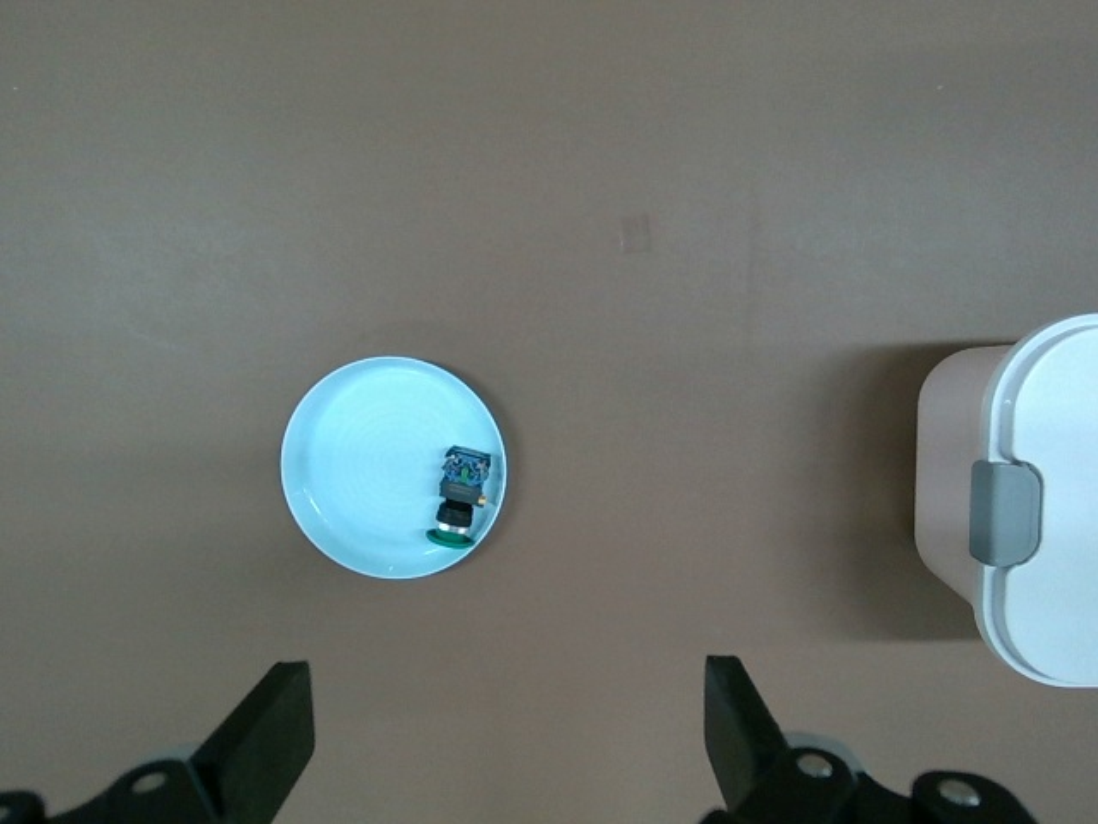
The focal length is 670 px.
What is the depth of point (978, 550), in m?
0.412
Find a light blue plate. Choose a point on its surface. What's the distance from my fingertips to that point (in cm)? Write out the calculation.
Where the fingertips would meet: at (512, 671), depth ~ 16.4 cm
Light blue plate: at (371, 433), depth ~ 55.4 cm
Ahead = object depth - fingertip depth = 55.4 - 16.4 = 39.0 cm
Right of the fingertips ~ -14.2 cm
Down from the fingertips ~ -5.1 cm
Total distance = sqrt(ahead**2 + right**2 + down**2) = sqrt(39.0**2 + (-14.2)**2 + (-5.1)**2) = 41.8 cm
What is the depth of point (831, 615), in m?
0.568
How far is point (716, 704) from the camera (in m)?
0.138
